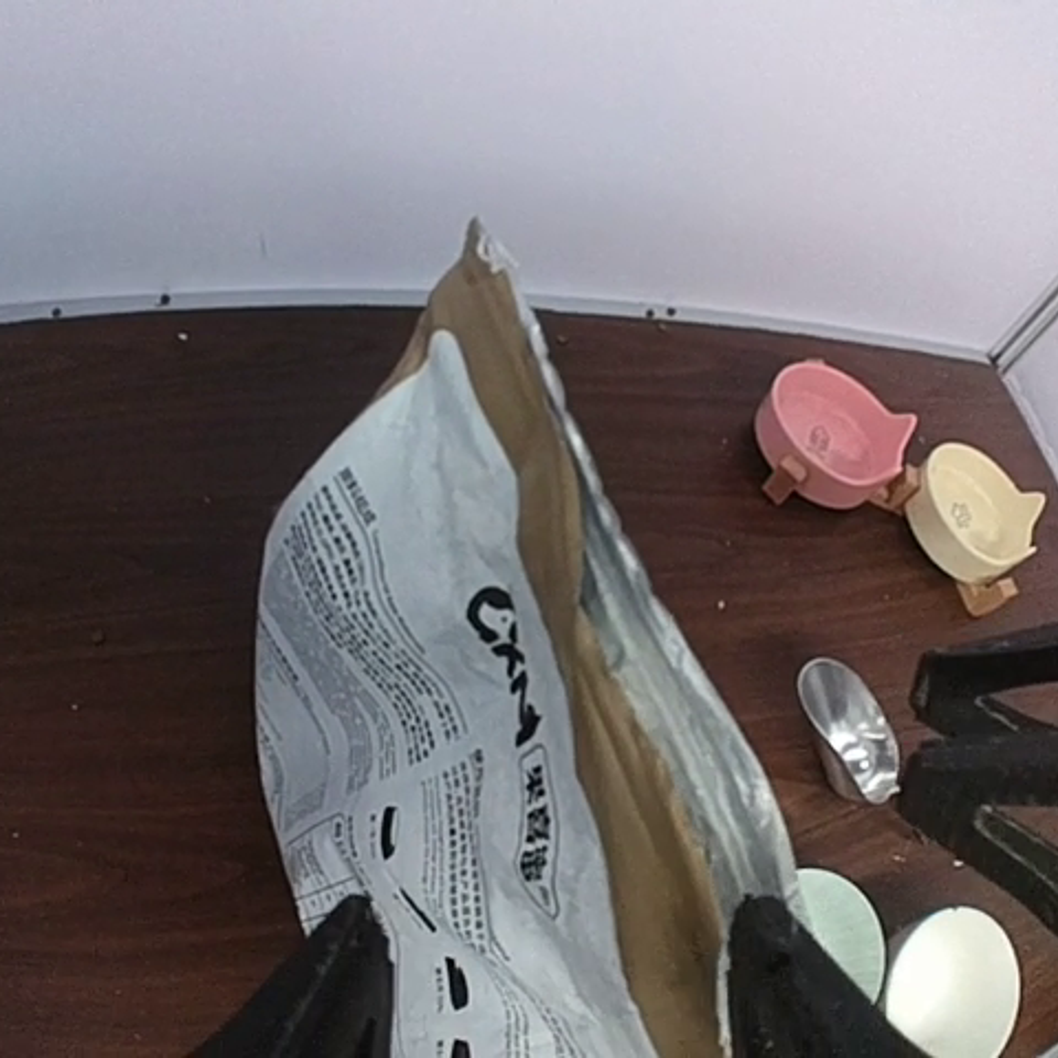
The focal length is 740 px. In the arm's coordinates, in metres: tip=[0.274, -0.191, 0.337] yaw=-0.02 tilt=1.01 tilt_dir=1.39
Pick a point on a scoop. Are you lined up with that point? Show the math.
Scoop: at (858, 750)
Spot straight below the gripper: (407, 955)
Offset right in the image ≈ 0.272 m
Offset up in the image ≈ 0.123 m
Image right, in the arm's axes = (cos(yaw), sin(yaw)) = (cos(-0.02), sin(-0.02)) = (1.000, -0.020)
Image up, in the arm's axes = (-sin(yaw), cos(yaw)) = (0.020, 1.000)
Move = offset right · image right + offset up · image up = 0.272 · (1.000, -0.020) + 0.123 · (0.020, 1.000) = (0.274, 0.118) m
New position = tip + move = (0.274, -0.191) + (0.274, 0.118) = (0.548, -0.073) m
Distance to move = √(0.274² + 0.118²) = 0.298 m
Lined up (within 0.02 m)? 0.298 ≥ 0.02, so no
